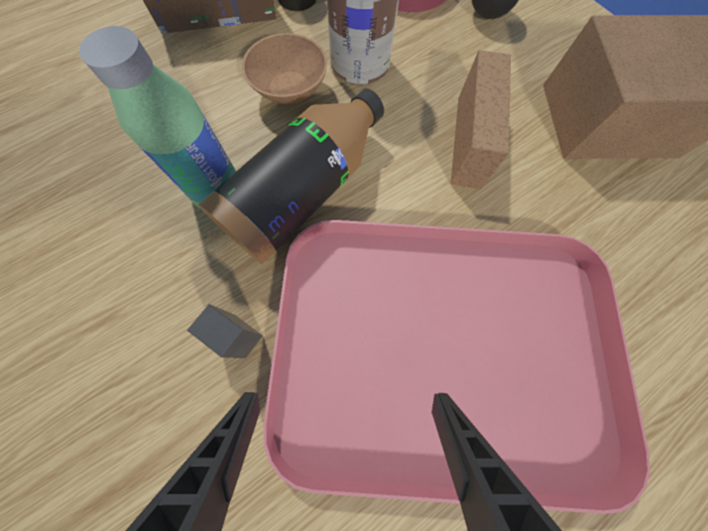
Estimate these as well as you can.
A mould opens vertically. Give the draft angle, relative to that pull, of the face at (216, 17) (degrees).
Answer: 0 deg
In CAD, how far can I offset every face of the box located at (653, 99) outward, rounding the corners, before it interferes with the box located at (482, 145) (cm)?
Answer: 6.7 cm
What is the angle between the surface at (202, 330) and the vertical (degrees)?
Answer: 90 deg
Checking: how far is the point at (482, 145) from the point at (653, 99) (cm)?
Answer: 13.6 cm
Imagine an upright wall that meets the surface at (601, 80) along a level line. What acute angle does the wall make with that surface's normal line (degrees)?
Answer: 90 deg
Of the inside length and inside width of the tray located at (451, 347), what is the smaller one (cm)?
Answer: 19.2 cm
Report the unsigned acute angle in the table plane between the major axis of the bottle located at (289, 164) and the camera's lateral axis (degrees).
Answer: 50 deg
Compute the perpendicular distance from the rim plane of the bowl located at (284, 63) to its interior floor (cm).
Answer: 2.6 cm
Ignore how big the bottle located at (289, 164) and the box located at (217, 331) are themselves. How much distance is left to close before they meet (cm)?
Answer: 4.5 cm
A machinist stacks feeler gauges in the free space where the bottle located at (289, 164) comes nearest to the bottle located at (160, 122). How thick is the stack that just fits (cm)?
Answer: 1.0 cm
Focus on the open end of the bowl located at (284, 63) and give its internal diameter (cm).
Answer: 7.8 cm
